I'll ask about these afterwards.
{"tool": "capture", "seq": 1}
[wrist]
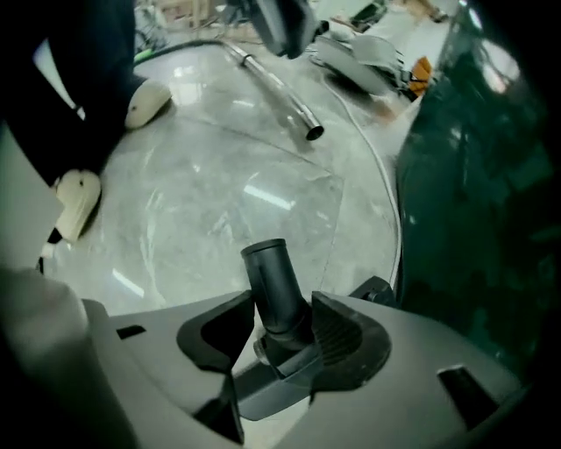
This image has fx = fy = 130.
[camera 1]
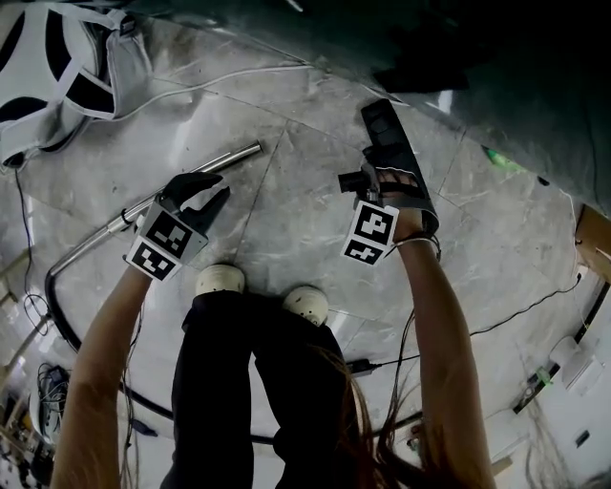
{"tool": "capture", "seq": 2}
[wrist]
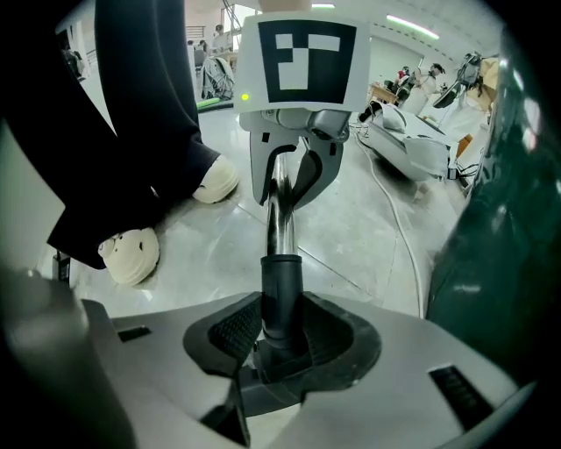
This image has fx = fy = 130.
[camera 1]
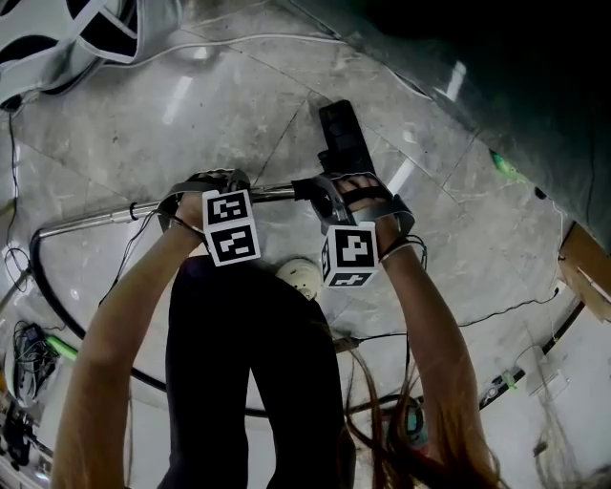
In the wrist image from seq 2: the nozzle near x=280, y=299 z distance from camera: 10.1 cm.
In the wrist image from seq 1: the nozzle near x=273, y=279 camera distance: 10.3 cm.
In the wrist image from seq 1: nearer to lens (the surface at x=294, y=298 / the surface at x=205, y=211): The surface at x=294, y=298.
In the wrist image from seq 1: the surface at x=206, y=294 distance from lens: 12.1 cm.
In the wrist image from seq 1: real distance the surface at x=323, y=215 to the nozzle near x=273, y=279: 10.7 cm.
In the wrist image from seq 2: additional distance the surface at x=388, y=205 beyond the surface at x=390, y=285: 11.5 cm.
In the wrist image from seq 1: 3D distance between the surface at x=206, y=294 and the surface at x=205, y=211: 9.2 cm.
